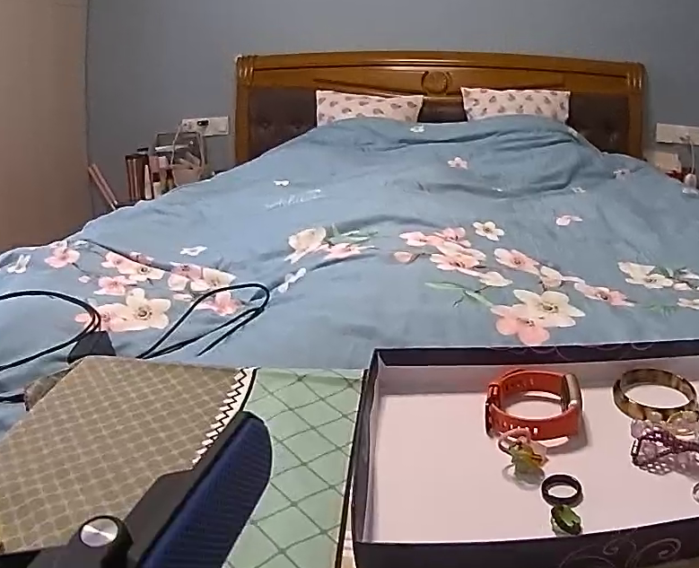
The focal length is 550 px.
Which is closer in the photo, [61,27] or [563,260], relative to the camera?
[563,260]

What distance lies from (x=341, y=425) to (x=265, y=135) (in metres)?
2.21

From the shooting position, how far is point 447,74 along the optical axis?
218.8 centimetres

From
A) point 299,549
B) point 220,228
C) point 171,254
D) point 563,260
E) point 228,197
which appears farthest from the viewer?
point 228,197

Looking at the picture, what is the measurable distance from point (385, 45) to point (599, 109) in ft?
3.22

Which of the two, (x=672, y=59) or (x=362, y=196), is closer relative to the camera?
(x=362, y=196)

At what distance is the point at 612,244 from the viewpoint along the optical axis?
1.03 meters

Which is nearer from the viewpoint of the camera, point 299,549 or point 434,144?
point 299,549

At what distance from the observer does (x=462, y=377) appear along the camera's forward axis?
384 mm

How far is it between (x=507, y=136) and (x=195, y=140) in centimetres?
149.9

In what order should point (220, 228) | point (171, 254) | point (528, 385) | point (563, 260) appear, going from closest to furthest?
1. point (528, 385)
2. point (563, 260)
3. point (171, 254)
4. point (220, 228)

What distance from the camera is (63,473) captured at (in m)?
0.30

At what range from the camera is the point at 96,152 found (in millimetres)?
2723

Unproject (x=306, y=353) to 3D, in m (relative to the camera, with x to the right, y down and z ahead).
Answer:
(-0.046, 0.072, 0.576)

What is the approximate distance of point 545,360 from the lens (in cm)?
37.7

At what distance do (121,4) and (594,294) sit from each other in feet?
8.97

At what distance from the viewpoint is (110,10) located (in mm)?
2459

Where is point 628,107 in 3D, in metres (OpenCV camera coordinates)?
(1.167, -0.766, 2.060)

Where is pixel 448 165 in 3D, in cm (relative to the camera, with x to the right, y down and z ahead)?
(31.9, -39.1, 177.4)

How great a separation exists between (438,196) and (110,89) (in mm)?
2185

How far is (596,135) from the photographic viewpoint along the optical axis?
2090 millimetres

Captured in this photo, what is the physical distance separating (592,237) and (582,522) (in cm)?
93.6

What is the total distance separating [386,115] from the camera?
2.14 metres
